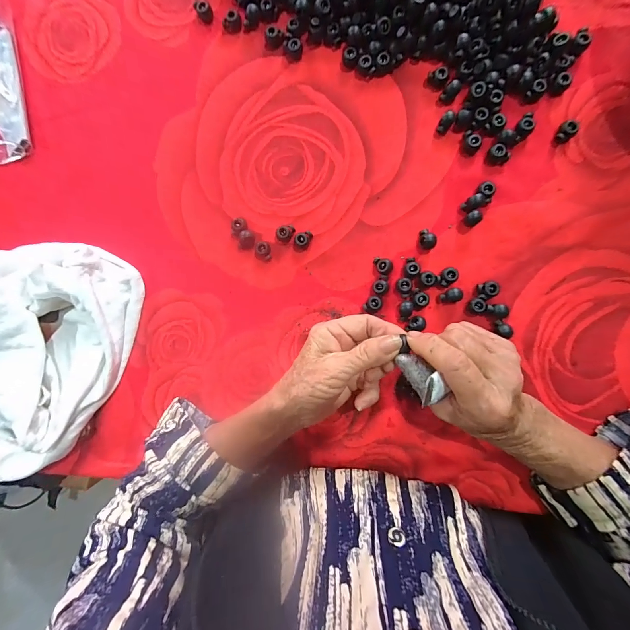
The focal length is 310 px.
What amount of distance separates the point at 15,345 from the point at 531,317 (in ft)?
1.589

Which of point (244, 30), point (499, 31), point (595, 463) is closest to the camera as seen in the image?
point (595, 463)

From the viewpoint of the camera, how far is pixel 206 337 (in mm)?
324

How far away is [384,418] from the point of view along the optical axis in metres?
0.299

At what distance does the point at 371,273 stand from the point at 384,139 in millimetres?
130

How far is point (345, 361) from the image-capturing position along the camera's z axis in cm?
24.2

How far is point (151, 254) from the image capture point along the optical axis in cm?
32.7

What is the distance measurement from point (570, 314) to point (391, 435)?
19.9cm

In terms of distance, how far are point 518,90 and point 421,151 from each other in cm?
9.8

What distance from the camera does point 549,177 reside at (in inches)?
11.53

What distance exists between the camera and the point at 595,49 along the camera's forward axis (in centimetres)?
28.8

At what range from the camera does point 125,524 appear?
0.837 feet

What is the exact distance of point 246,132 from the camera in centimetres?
32.0

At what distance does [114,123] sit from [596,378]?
533 mm

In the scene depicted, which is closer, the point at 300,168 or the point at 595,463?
the point at 595,463

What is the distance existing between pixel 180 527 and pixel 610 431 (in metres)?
0.391

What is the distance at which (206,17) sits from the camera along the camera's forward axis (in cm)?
31.7

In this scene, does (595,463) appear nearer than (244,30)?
Yes

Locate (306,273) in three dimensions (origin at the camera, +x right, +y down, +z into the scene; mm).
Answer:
(-9, -42, 317)

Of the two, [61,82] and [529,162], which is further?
[61,82]

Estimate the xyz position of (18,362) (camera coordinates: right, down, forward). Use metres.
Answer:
(-0.280, 0.045, 0.297)

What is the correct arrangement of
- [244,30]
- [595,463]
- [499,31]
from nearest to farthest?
1. [595,463]
2. [499,31]
3. [244,30]

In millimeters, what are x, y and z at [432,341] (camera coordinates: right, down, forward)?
(83, 18, 222)
